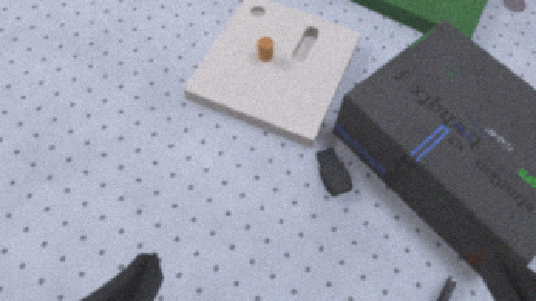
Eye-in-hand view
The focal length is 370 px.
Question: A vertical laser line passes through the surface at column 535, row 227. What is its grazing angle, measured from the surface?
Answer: 90°

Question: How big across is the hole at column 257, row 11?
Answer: 0.011 meters

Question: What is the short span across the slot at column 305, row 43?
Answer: 0.011 meters

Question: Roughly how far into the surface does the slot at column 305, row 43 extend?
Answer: 0.010 meters

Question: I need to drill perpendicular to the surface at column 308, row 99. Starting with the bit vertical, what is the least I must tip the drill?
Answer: 0°

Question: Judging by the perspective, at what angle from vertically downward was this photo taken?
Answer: 26°

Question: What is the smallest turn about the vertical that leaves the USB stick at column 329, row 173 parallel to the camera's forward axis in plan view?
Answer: 19°

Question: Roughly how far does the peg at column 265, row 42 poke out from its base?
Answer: 0.013 meters

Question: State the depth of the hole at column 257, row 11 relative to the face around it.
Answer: 0.005 meters

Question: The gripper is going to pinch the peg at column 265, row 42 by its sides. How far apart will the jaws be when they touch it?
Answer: 0.011 meters

